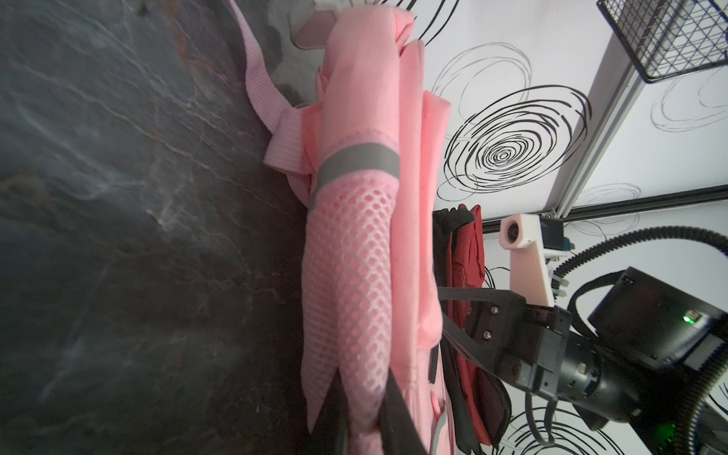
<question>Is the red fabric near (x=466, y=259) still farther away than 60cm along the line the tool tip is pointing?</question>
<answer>no</answer>
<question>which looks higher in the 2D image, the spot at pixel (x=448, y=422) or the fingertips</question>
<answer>the fingertips</answer>
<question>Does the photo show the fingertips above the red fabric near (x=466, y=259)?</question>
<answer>no</answer>
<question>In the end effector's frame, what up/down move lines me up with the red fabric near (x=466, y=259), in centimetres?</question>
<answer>down: 15.3cm</answer>
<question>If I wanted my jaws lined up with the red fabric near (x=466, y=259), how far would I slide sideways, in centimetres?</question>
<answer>right: 17.9cm</answer>
